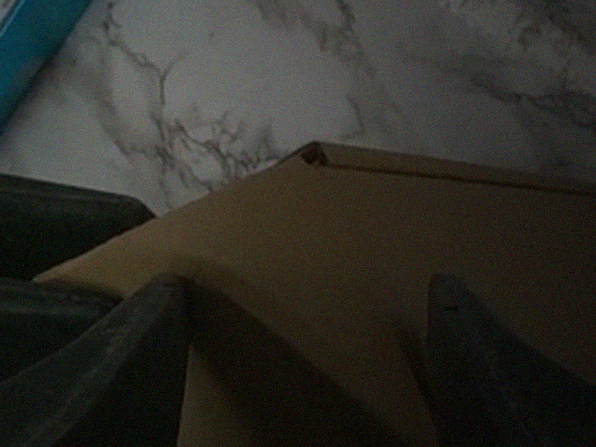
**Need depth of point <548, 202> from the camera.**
25.5 cm

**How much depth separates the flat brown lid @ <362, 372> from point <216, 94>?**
25.0 cm

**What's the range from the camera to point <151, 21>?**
41.9 cm

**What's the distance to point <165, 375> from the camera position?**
12.9 cm

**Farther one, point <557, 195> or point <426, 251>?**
point <557, 195>

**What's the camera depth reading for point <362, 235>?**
15.9 cm

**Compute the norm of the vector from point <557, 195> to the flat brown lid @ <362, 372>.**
13.9 cm

